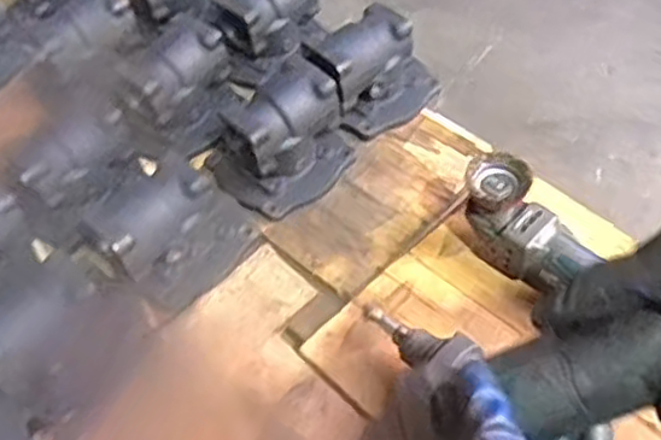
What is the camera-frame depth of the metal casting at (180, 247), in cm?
86.5
